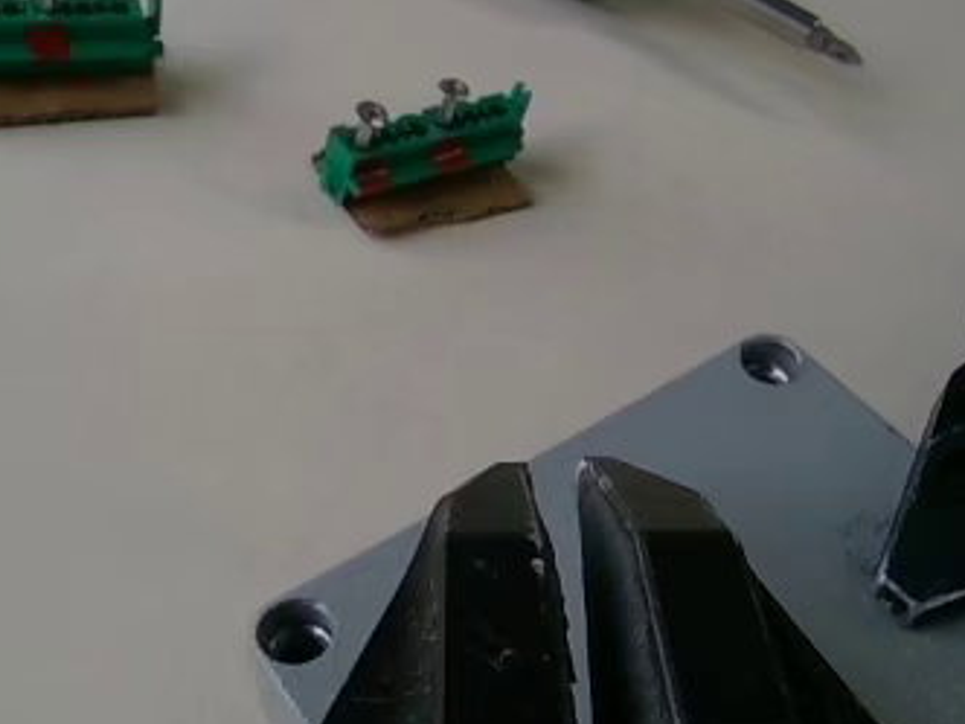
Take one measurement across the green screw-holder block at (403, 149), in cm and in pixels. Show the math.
Real size ≈ 4.4 cm
Opposite edges: (320, 169), (522, 123)
Size in pixels = sqrt((522 - 320)^2 + (169 - 123)^2) = 207 px
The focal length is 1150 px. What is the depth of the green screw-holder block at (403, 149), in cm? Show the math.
Depth = focal length * real size / size in pixels = 1150 * 4.4 / 207 = 24.4 cm
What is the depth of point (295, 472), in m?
0.192
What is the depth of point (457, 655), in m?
0.070
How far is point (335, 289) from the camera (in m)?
0.219
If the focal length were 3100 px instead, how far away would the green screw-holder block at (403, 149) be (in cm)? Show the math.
Depth = focal length * real size / size in pixels = 3100 * 4.4 / 207 = 65.9 cm
